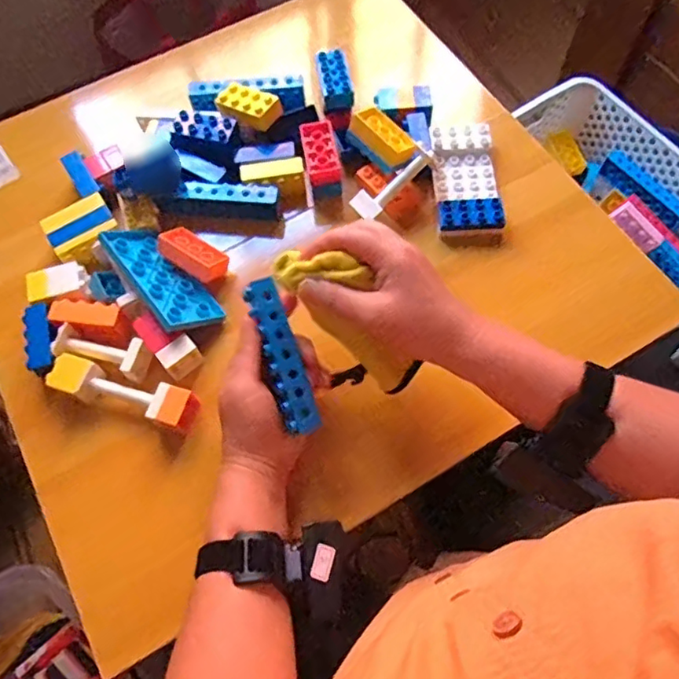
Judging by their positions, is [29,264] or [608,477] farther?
[29,264]

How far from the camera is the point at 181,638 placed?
0.370 metres

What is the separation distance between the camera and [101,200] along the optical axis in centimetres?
58.8

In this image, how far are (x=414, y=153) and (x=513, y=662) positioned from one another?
462 millimetres

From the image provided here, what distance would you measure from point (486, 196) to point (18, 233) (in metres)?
0.498

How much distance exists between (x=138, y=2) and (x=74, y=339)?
88.5cm

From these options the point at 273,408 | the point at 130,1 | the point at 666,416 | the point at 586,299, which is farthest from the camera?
the point at 130,1

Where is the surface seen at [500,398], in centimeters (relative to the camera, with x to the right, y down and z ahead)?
(11.9, 4.3, 42.2)

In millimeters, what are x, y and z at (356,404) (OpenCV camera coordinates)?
(14, 55, 485)

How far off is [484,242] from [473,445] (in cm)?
20.9

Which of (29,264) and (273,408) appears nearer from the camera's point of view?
(273,408)

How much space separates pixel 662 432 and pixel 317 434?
0.253m

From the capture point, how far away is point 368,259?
1.353 feet

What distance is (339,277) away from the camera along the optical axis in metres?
0.414

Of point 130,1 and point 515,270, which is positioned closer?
point 515,270

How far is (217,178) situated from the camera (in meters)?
0.583

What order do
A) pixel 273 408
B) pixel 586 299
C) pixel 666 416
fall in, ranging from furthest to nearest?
pixel 586 299, pixel 273 408, pixel 666 416

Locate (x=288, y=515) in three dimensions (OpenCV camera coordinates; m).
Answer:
(-0.040, 0.140, 0.455)

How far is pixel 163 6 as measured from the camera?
1.109 metres

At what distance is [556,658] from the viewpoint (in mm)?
214

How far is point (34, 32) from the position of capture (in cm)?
103.9

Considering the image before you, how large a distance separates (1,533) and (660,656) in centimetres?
82.2

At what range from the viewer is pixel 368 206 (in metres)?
0.559
